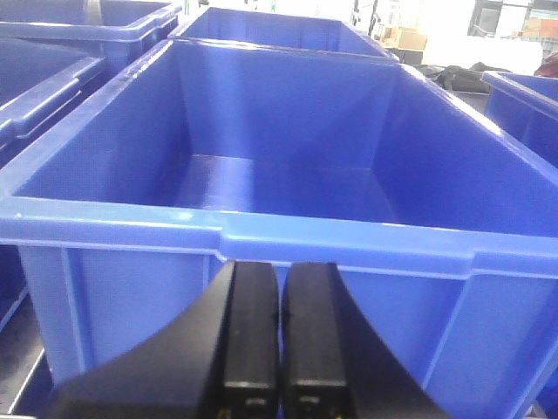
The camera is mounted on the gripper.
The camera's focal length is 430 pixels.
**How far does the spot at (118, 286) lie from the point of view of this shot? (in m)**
about 0.222 metres

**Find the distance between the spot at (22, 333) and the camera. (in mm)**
about 330 millimetres

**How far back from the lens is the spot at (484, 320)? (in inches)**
about 9.4 inches

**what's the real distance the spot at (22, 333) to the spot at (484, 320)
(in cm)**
about 32.2 centimetres

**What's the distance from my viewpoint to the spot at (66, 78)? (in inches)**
about 15.6 inches

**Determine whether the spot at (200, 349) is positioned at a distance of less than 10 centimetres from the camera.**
yes

